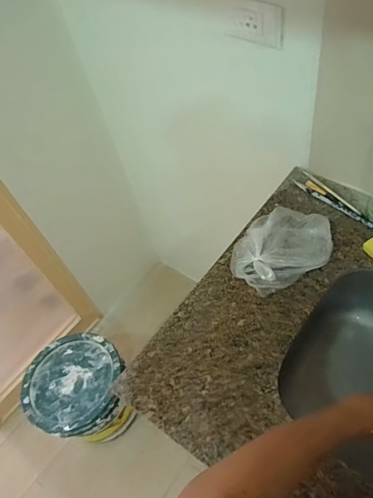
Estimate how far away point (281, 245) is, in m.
0.72
